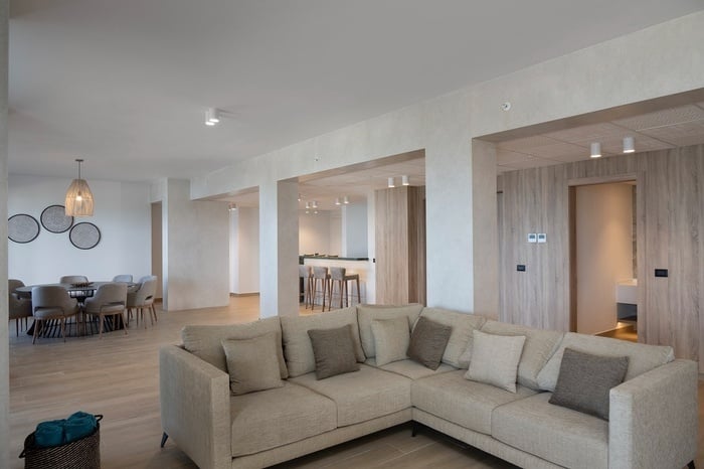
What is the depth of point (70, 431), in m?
2.621
